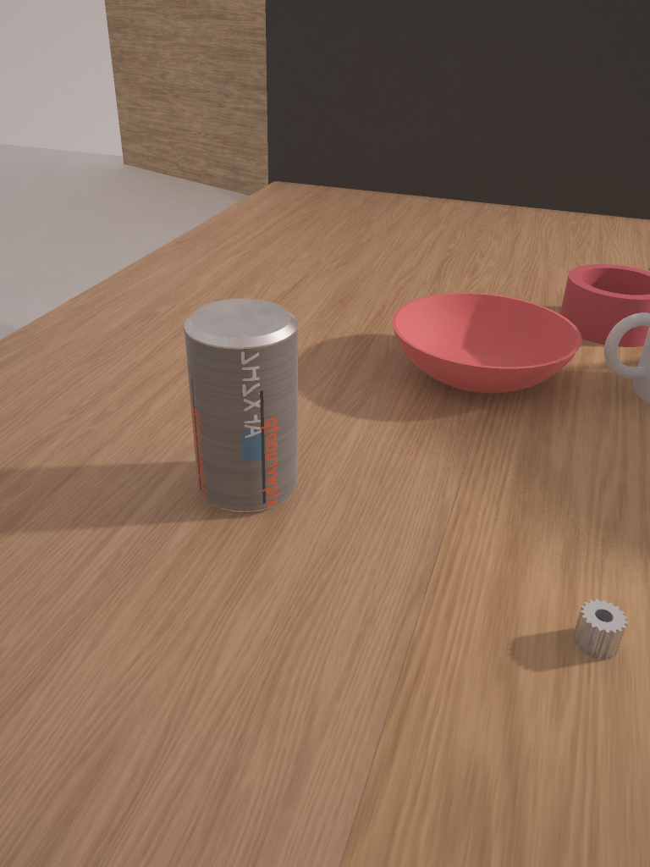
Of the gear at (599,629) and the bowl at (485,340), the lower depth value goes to the gear.
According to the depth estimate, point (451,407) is 580 mm from the camera.
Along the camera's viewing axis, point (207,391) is 413 mm out.
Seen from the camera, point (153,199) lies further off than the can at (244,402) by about 3956 mm.
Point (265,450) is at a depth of 432 mm.
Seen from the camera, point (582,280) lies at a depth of 701 mm.
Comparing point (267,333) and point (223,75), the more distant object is point (223,75).
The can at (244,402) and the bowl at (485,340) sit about 331 mm from each other.
